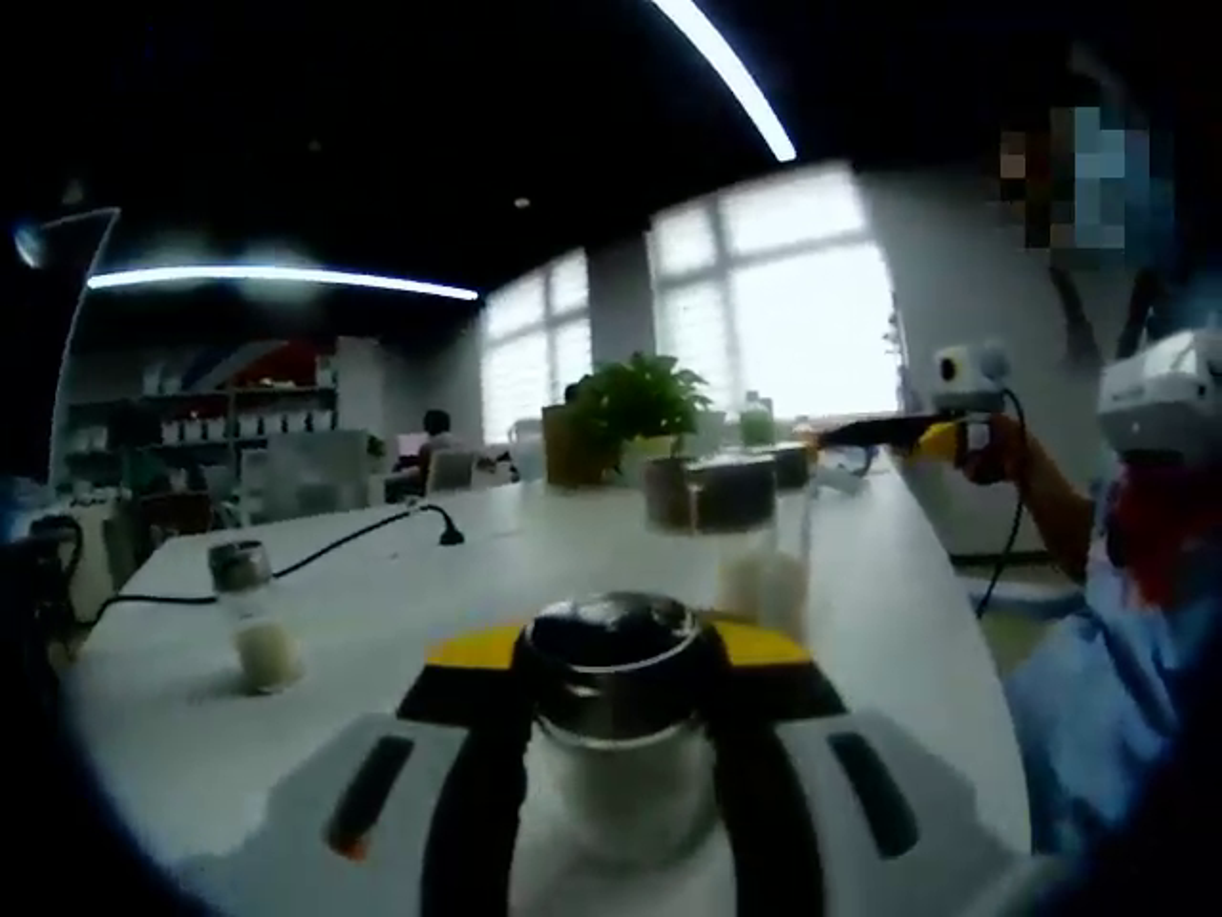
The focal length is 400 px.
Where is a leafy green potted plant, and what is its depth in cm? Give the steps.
Position in the image: (638, 405)
Edge pixels: (595, 450), (677, 367)
Size in pixels = √((677 − 595)² + (450 − 367)²) = 117 px
Physical size ≈ 33.3 cm
Depth = focal length × physical size / size in pixels = 400 × 33.3 / 117 = 113.8 cm
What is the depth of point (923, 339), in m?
1.818
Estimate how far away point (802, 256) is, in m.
2.209
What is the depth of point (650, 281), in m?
2.909
